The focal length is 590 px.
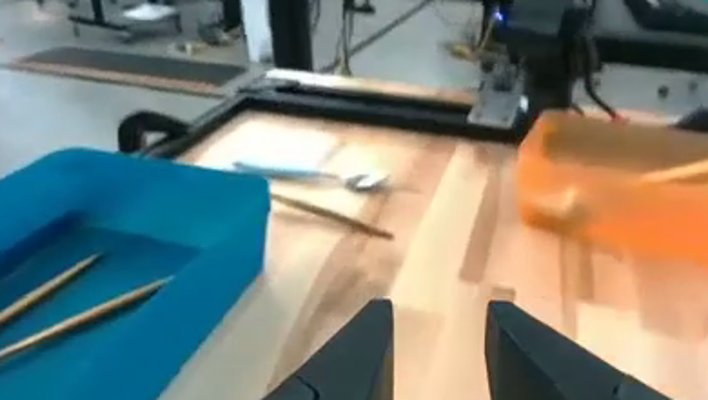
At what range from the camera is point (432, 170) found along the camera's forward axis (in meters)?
0.605

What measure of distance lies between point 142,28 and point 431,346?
14.743 ft

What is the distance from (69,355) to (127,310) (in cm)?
4.9

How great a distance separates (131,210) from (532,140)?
340 mm

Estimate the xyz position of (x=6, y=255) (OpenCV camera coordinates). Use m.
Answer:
(-0.253, 0.041, 0.440)

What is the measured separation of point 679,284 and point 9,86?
3722mm

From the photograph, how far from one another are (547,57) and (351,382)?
60.2cm

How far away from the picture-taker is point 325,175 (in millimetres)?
587

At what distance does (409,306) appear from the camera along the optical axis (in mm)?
411

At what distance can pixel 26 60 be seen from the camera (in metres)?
3.737

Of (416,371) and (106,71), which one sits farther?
(106,71)

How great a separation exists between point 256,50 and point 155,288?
3.277 meters

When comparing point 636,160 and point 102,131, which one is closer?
point 636,160

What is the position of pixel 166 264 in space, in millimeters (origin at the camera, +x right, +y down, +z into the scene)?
(-141, 49, 451)

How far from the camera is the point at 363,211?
0.528m

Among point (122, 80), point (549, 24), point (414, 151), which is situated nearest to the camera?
point (549, 24)

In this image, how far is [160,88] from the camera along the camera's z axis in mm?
3343

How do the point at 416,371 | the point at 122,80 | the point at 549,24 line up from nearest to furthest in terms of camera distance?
the point at 416,371
the point at 549,24
the point at 122,80

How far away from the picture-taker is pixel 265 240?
19.09 inches

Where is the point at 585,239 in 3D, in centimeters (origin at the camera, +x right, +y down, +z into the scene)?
(19.6, 3.3, 48.7)

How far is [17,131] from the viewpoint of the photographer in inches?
111.36

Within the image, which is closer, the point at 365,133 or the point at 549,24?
the point at 549,24

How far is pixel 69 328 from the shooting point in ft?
1.252
